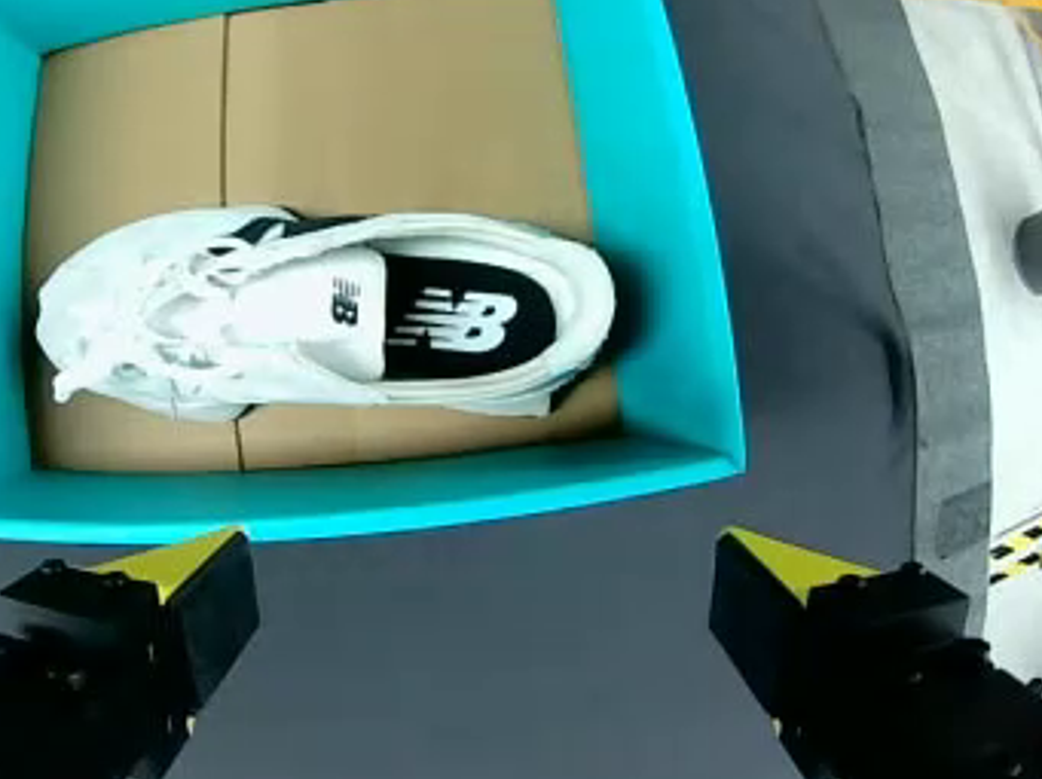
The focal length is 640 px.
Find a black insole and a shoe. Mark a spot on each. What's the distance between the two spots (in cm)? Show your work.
Black insole: pixel (462, 319), depth ≈ 30.2 cm
Shoe: pixel (190, 316), depth ≈ 25.5 cm
Offset across the image ≈ 11.6 cm
Depth offset = 30.2 − 25.5 = 4.7 cm
Straight-line distance = √(offset across the image² + depth offset²) = √(11.6² + 4.7²) = 12.5 cm
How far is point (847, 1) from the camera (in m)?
0.412
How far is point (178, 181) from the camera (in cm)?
34.4
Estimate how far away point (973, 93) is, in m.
1.298
